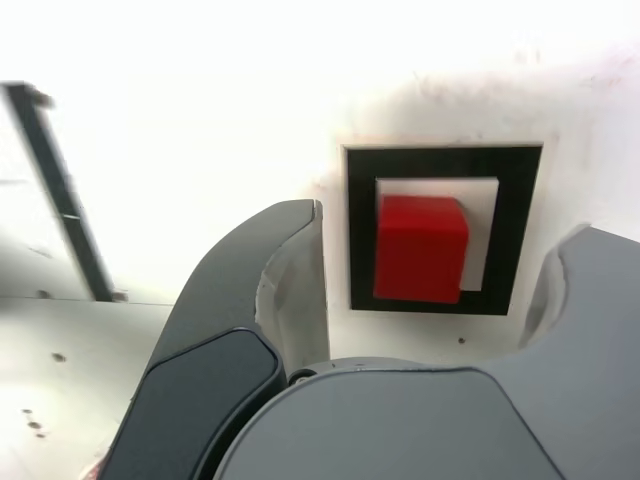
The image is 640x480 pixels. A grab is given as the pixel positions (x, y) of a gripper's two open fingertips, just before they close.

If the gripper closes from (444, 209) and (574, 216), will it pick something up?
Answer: No

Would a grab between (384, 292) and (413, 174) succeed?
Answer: Yes

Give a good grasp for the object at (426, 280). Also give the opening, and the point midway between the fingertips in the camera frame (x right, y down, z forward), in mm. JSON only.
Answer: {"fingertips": [[355, 235], [474, 242]], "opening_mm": 64, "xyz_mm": [53, -1, 214]}

